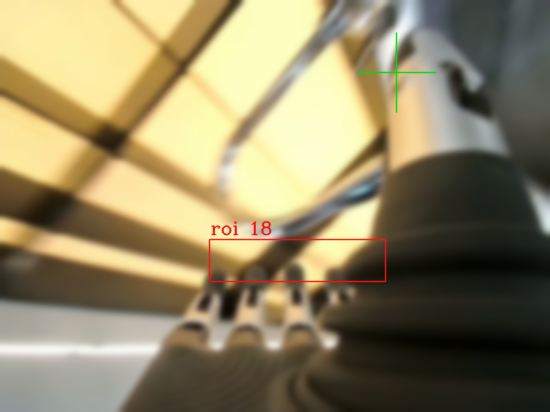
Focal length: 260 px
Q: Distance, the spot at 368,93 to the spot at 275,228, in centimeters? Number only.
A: 43.2
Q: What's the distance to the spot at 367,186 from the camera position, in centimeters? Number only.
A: 28.1
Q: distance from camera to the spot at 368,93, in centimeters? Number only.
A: 57.5
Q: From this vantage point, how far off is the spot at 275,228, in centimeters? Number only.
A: 31.7
